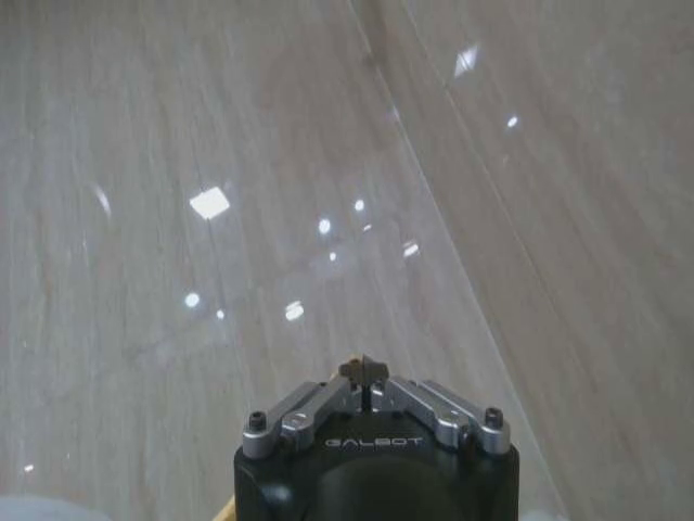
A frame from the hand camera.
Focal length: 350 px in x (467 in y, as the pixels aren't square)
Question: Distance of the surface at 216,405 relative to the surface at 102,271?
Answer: distance from the surface at 102,271 to the surface at 216,405 is roughly 34.0 cm

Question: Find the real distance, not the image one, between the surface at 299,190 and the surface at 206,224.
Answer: The straight-line distance between the surface at 299,190 and the surface at 206,224 is 19.9 cm.

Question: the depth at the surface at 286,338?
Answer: The depth of the surface at 286,338 is 64.0 cm.

